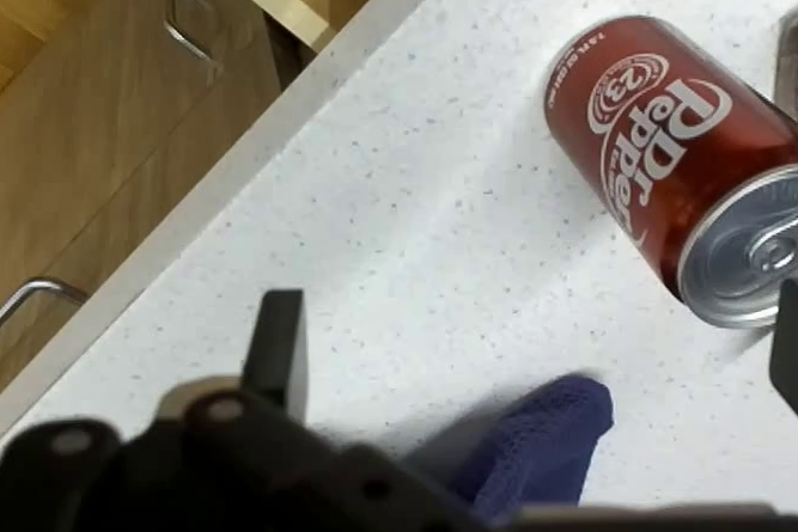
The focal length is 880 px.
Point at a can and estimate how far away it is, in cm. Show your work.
Position in the image: (732, 196)
Edges: (620, 223), (776, 108)
Size in pixels = sqrt((776 - 620)^2 + (223 - 108)^2) = 194 px
True size: about 5.2 cm
Depth = focal length * true size / size in pixels = 880 * 5.2 / 194 = 23.6 cm
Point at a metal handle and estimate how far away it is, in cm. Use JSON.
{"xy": [14, 300], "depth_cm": 47.2}
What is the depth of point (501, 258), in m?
0.352
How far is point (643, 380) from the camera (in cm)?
41.8
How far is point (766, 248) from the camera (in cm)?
23.0
